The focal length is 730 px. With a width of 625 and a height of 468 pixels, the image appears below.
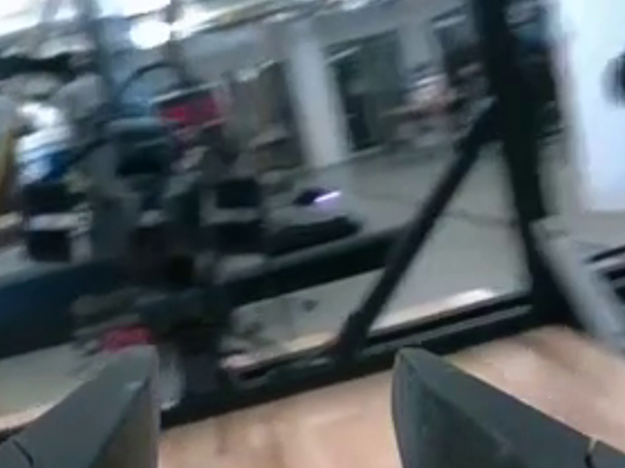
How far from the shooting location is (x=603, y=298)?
0.712 m

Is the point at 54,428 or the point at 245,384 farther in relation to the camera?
the point at 245,384

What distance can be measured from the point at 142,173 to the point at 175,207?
0.049 m

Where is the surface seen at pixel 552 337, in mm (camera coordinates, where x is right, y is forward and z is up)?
(229, 738, -101)

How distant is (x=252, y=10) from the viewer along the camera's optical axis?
362.0 cm

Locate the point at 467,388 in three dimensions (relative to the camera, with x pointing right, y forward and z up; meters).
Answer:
(0.019, 0.093, -0.019)

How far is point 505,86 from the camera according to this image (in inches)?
28.74

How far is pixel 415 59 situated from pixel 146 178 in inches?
134.37

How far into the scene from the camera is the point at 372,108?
149.67 inches

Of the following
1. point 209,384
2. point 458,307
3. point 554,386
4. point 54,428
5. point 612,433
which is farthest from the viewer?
point 458,307

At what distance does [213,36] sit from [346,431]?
126.94 inches

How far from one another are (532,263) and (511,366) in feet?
0.392

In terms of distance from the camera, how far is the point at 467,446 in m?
0.084

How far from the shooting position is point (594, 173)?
3350 millimetres

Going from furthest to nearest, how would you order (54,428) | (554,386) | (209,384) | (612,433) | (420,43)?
1. (420,43)
2. (209,384)
3. (554,386)
4. (612,433)
5. (54,428)

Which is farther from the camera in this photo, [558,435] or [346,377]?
[346,377]

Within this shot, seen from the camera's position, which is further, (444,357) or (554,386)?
(444,357)

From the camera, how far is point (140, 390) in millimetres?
87

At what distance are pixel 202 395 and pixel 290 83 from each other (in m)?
3.131

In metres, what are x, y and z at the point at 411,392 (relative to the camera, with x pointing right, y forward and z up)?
(0.013, 0.100, -0.021)

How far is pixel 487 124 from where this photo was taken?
741 millimetres

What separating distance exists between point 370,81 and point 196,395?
10.603 ft

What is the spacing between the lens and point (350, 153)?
3807mm
